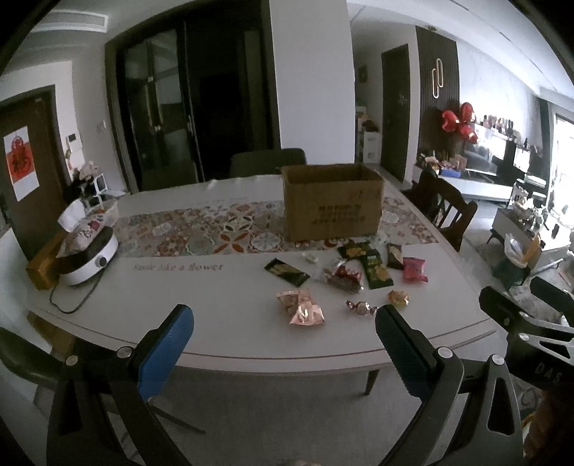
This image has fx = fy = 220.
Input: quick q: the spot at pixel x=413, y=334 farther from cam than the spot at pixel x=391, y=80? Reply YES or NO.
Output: NO
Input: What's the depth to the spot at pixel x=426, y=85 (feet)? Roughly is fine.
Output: about 6 feet
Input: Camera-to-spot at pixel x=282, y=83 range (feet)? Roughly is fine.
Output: about 4 feet
